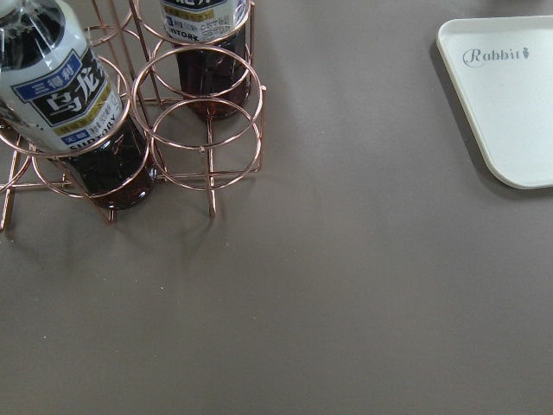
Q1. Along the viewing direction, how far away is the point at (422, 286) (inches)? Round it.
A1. 14

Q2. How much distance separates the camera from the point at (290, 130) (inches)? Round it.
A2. 16

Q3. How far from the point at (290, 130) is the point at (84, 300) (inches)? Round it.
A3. 9

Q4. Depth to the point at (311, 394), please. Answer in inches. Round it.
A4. 12

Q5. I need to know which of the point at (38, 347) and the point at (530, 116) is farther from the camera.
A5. point at (530, 116)

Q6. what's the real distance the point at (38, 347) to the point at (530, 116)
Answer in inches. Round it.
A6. 20

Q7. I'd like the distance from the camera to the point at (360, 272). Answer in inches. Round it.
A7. 14

